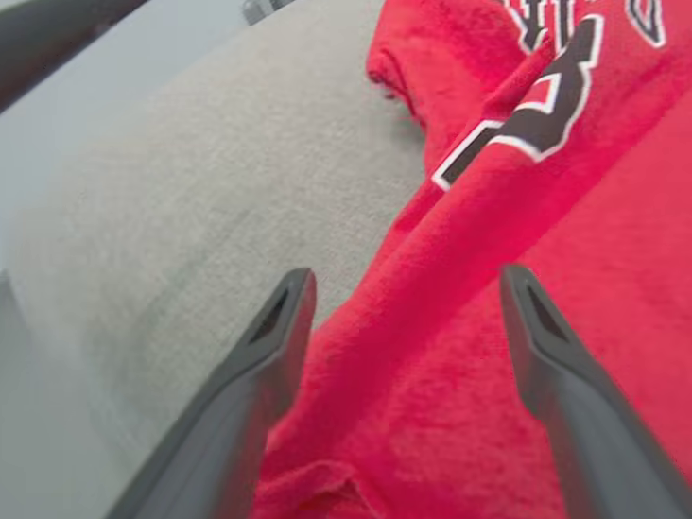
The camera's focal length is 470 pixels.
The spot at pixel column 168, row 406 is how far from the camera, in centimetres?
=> 22.4 cm
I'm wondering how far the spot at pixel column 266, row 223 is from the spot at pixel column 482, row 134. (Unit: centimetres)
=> 12.6 cm
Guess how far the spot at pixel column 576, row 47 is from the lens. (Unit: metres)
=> 0.182 m
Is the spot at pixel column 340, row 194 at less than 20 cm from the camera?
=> no
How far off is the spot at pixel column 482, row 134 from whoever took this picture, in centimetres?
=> 18.7 cm
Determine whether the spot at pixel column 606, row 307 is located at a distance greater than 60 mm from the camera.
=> yes
